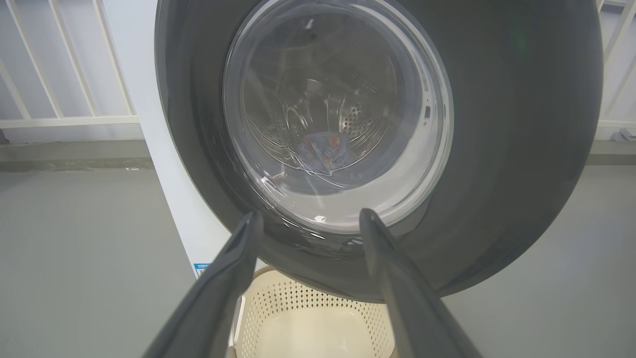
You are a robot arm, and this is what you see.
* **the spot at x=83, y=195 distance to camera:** 36.0in.
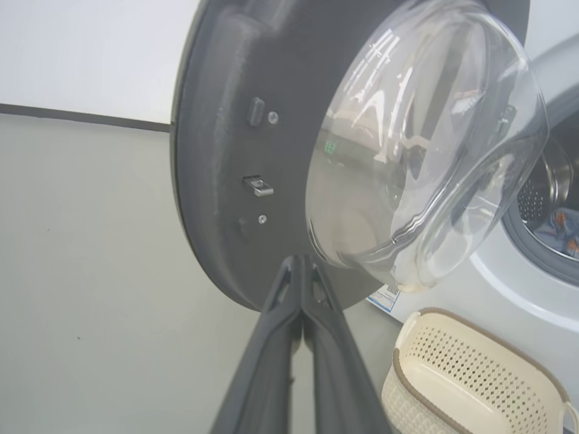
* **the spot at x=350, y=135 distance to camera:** 7.7in.
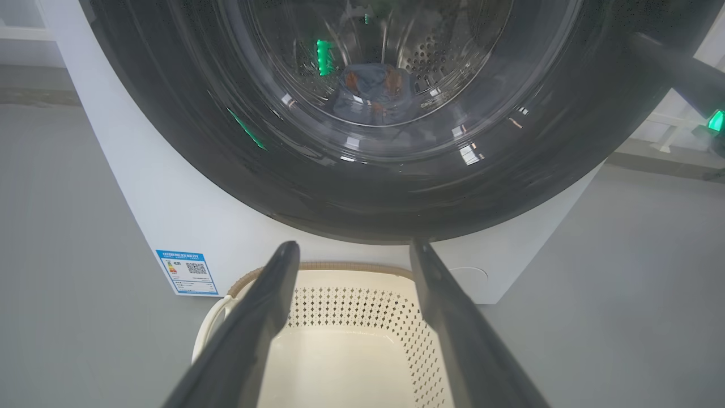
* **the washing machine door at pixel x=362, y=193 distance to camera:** 12.0in.
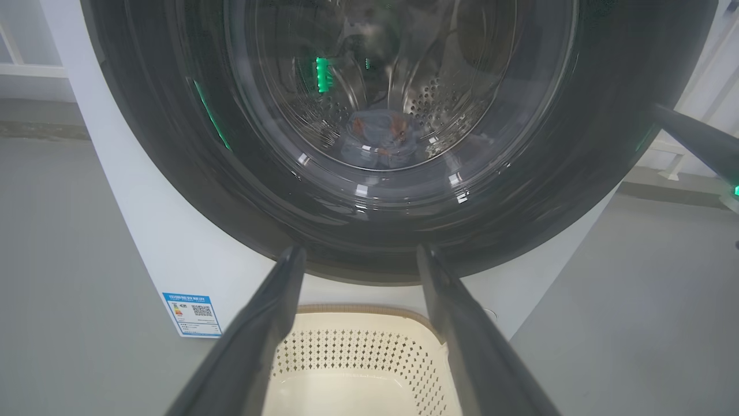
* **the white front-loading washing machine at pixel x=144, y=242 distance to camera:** 13.1in.
